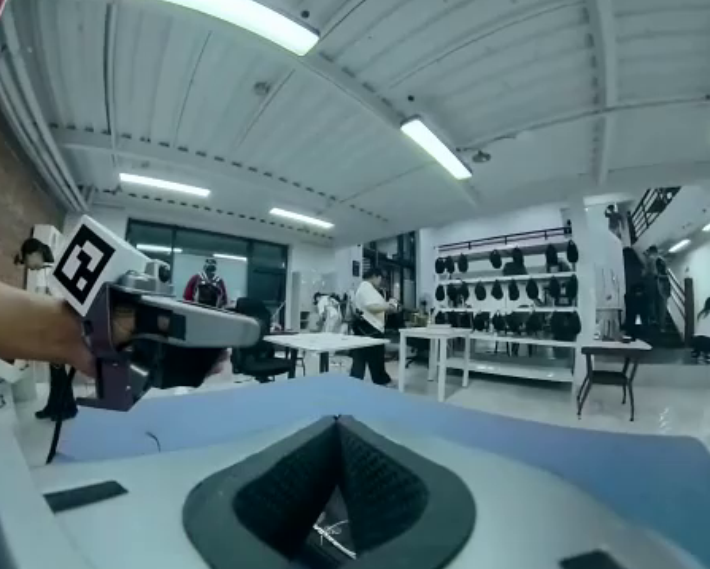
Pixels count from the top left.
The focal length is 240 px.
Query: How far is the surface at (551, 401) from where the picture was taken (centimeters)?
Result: about 206 cm
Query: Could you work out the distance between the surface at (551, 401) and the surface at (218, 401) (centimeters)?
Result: about 313 cm
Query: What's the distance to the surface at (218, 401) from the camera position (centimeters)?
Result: about 43 cm
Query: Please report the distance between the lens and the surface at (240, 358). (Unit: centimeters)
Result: about 221 cm
